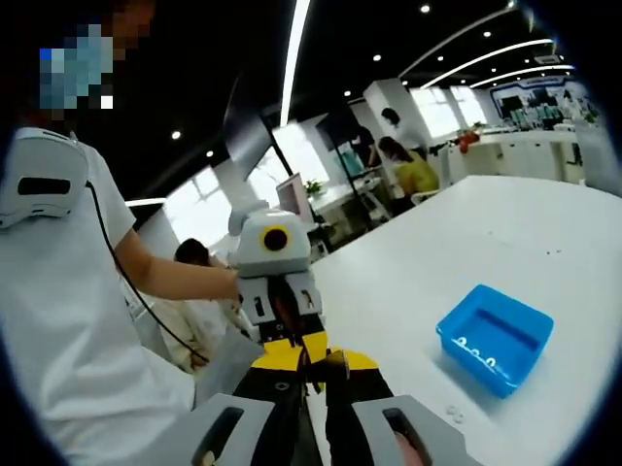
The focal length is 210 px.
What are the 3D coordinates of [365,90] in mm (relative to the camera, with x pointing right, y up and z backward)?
(1095, 3281, -3238)

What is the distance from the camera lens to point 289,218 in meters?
0.19

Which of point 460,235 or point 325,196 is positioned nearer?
point 460,235

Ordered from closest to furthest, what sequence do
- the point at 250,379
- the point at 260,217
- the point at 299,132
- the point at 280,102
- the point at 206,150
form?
the point at 250,379 < the point at 260,217 < the point at 280,102 < the point at 206,150 < the point at 299,132

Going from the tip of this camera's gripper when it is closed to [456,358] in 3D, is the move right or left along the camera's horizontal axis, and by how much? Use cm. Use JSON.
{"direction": "right", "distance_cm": 21.1}

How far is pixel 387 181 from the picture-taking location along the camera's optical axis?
2.44 metres

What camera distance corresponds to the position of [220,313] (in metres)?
0.90

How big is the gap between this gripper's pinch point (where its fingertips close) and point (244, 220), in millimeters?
136

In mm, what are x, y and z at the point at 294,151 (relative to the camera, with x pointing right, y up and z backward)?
(-399, 2132, -4169)

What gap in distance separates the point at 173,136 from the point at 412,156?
3.51 m

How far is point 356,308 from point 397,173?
1.62 metres

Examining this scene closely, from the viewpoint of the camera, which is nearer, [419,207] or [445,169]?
[419,207]

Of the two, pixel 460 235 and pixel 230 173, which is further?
pixel 230 173

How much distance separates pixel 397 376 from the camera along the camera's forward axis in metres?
0.26

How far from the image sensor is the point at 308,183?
3.16m

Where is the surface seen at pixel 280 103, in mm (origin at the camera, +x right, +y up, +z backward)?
(-598, 2662, -3050)

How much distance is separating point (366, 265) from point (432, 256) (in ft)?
0.69

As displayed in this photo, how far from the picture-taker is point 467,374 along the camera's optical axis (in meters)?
0.19

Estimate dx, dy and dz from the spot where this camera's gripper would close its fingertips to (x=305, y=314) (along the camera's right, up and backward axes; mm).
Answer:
(-10, 6, -43)

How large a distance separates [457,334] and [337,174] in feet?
14.94

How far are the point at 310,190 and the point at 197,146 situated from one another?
2.40m

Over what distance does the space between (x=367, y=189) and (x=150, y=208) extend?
5.00 m

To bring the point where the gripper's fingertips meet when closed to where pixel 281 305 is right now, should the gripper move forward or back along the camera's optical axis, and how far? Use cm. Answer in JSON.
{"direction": "forward", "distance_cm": 6.7}

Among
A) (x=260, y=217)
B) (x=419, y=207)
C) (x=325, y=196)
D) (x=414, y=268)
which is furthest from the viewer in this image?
(x=325, y=196)

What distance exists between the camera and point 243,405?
48mm

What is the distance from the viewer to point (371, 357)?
319 millimetres

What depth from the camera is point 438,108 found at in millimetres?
3643
